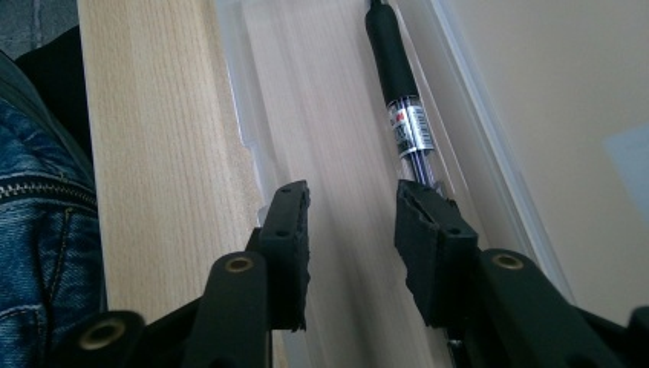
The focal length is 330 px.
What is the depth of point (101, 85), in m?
0.137
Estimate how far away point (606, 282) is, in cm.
10.4
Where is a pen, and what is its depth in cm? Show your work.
Pixel: (409, 121)
Edges: (386, 104), (418, 94)
Apparent size = √((418 − 386)² + (104 − 94)²) = 34 px
Physical size ≈ 1.1 cm
Distance from the camera = focal length × physical size ÷ apparent size = 330 × 1.1 ÷ 34 = 10.7 cm
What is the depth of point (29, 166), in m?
0.152
